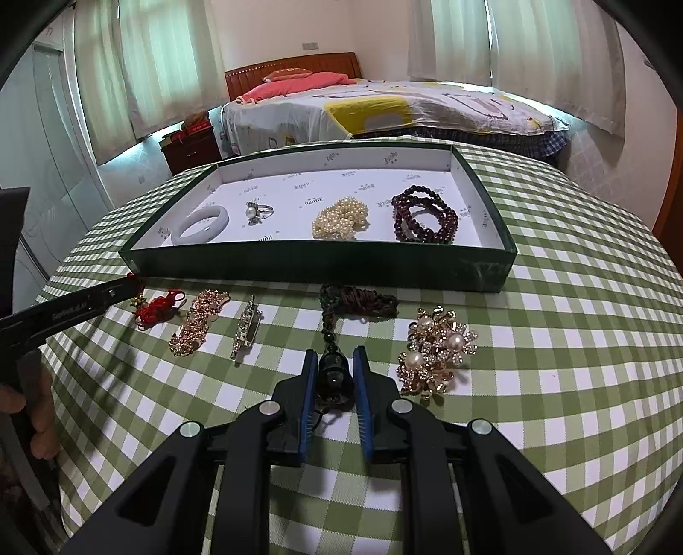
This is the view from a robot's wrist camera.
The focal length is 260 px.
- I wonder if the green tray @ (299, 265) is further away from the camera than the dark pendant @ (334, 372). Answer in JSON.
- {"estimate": true}
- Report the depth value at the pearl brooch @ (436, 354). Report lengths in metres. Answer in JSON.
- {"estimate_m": 0.109}
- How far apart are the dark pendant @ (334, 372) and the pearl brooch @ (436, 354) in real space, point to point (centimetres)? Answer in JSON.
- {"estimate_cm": 4.6}
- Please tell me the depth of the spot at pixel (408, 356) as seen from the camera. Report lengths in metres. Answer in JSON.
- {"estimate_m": 0.116}
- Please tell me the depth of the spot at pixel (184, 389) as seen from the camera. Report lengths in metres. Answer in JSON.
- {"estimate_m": 0.124}
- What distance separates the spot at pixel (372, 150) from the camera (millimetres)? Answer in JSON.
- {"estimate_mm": 273}
